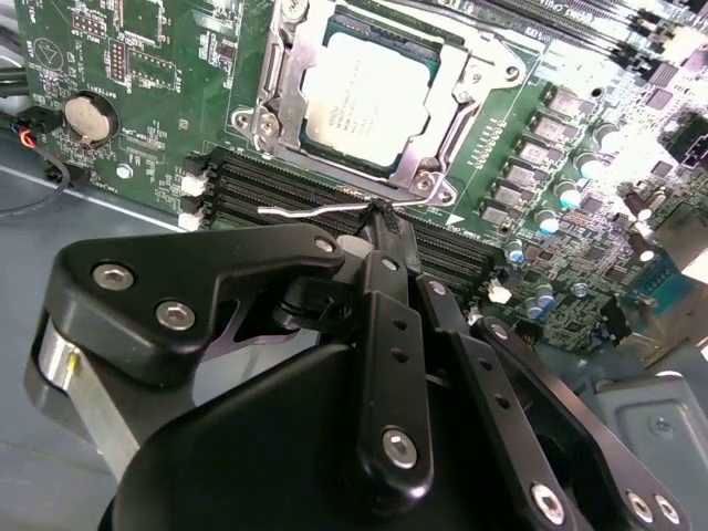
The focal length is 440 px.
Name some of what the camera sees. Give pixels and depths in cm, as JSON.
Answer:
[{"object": "cpu", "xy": [362, 94], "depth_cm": 16.7}, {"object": "thin lever", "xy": [300, 212], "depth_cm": 20.8}, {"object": "board", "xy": [144, 66], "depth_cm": 18.1}]

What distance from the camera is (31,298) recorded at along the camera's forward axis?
17.0 cm

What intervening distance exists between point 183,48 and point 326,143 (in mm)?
68

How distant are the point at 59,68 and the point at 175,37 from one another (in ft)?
0.192

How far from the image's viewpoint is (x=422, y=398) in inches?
3.01

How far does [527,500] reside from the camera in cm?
6.4

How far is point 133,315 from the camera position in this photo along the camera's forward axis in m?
0.069

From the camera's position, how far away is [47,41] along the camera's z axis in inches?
7.10

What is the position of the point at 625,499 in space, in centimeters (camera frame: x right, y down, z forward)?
(5.0, 4.4, 8.0)

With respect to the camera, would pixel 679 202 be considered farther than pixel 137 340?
Yes

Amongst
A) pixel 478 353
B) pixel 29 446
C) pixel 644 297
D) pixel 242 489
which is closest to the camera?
pixel 242 489

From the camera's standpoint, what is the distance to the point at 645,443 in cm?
16.6

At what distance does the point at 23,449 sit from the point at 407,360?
128 mm

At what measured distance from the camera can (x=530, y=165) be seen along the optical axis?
18.0 centimetres

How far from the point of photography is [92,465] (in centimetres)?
13.6

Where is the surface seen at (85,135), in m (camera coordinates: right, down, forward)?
(-0.122, -0.058, 0.198)

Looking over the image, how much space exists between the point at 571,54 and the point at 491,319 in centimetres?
10.1

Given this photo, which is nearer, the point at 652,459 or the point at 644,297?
the point at 652,459
